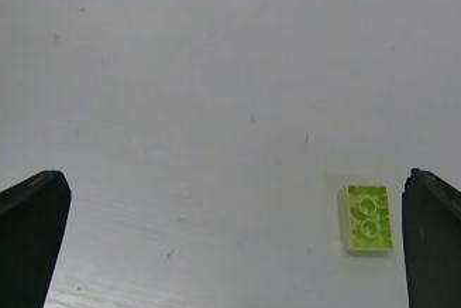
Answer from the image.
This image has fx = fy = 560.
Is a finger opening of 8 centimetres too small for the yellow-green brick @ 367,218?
no

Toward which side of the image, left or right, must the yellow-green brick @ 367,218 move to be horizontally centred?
left

